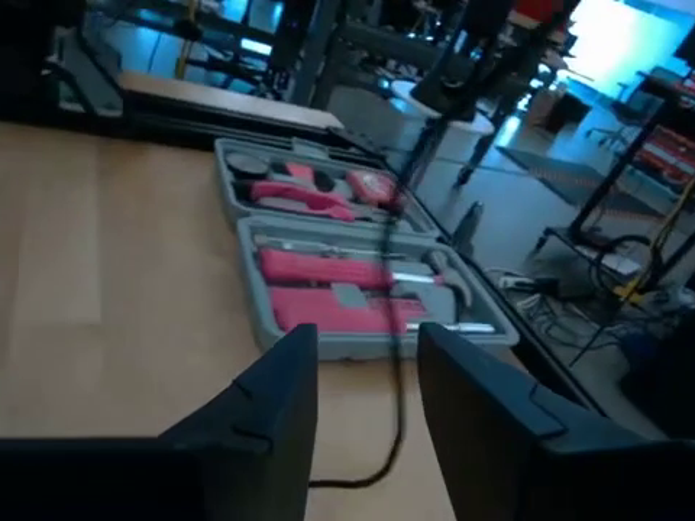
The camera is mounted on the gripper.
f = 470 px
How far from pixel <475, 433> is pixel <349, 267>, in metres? approx 0.280 metres
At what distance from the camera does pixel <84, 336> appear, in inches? Somewhere near 9.6 inches.
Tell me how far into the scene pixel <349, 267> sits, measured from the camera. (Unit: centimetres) The camera is 35.3 centimetres from pixel <349, 267>.
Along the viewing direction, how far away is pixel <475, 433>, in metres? 0.075 metres or so.
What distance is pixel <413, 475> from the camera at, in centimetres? About 25.7 centimetres from the camera.
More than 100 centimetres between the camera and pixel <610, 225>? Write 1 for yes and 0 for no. 1
